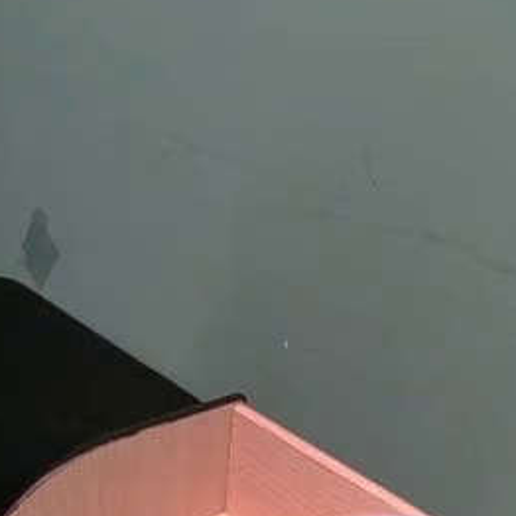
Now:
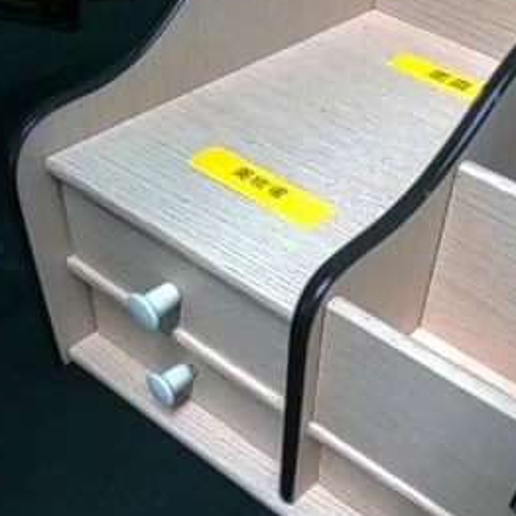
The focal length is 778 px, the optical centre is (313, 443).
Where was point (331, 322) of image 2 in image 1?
out of view
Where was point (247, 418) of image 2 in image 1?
out of view
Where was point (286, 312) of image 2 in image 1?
out of view
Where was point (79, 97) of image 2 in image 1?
out of view
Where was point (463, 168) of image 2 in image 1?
out of view
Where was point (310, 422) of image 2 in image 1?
out of view
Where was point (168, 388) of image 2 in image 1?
out of view
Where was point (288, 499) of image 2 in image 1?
out of view
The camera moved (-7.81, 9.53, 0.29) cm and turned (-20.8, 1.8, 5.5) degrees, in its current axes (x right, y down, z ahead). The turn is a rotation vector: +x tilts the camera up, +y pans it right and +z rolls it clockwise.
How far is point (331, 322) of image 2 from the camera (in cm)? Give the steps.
Match in image 1: out of view, so can't triangulate
Depth ≈ 19.8 cm
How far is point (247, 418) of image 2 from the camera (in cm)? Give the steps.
Match in image 1: out of view, so can't triangulate
Depth ≈ 26.0 cm
